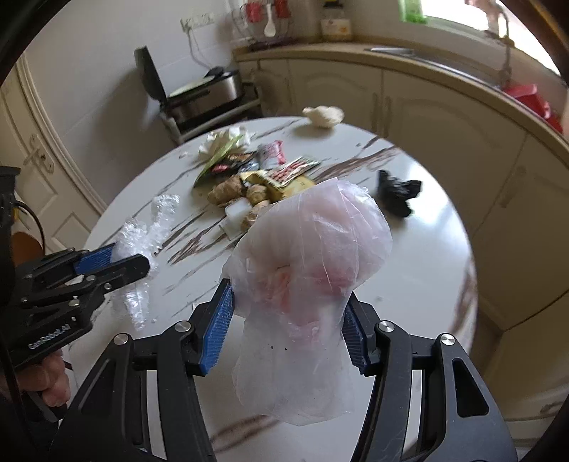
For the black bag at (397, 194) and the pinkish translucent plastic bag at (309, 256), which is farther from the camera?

The black bag

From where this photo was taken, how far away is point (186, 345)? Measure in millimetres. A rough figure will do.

67 mm

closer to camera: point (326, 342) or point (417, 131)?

Point (326, 342)

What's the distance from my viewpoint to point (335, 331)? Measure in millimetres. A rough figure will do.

94 mm

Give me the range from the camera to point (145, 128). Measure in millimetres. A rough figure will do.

932 mm

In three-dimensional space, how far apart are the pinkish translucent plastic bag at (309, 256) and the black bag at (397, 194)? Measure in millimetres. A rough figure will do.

155 mm

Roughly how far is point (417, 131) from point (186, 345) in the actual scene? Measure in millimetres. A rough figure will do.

693 mm

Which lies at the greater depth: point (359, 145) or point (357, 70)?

Point (357, 70)

